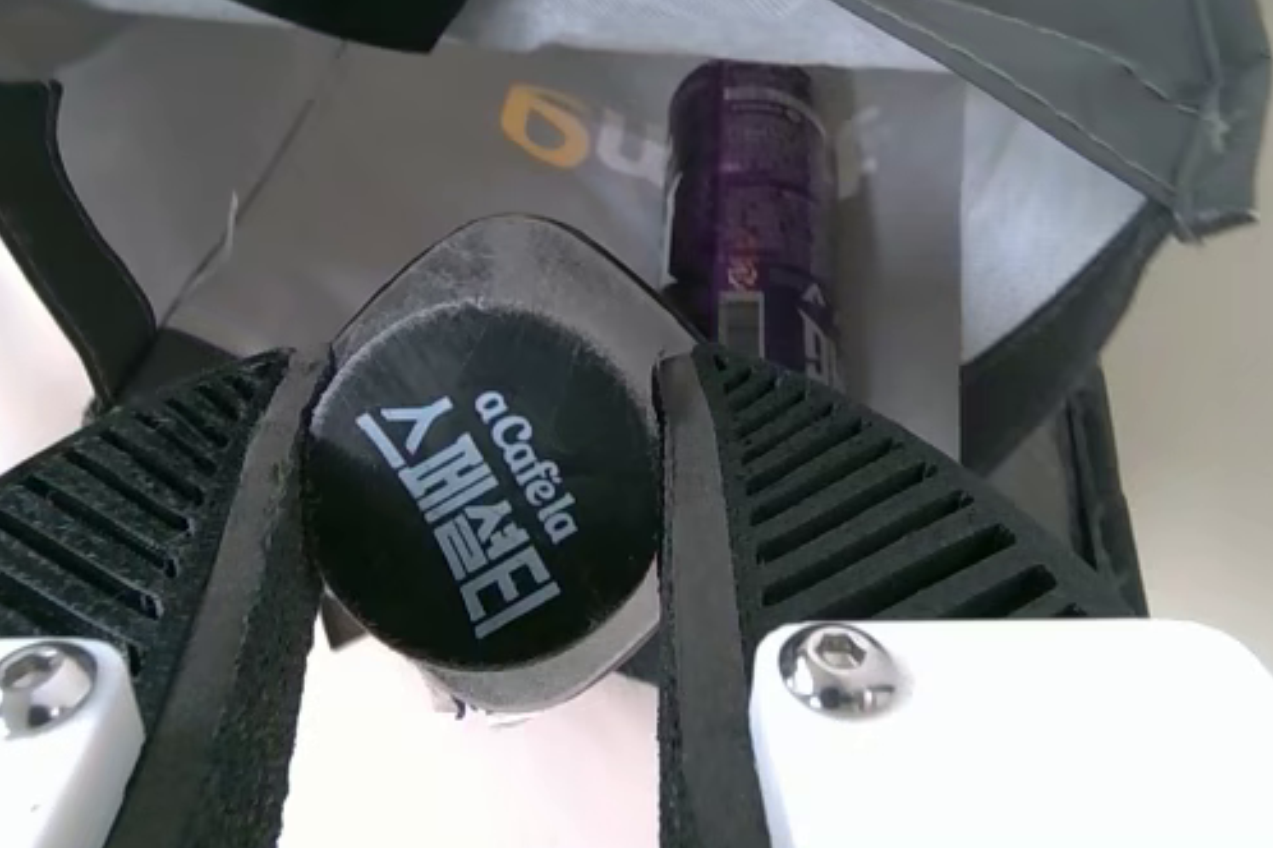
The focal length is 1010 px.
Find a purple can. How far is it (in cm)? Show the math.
Position in the image: (750, 169)
Edges: (669, 226), (832, 221)
Size in the image = √((832 - 669)² + (226 - 221)²) = 163 px
True size ≈ 5.1 cm
Distance from the camera = focal length · true size / size in the image = 1010 · 5.1 / 163 = 31.6 cm
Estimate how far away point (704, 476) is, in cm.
9.2
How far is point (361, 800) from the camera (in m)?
0.327
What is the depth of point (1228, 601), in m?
0.292
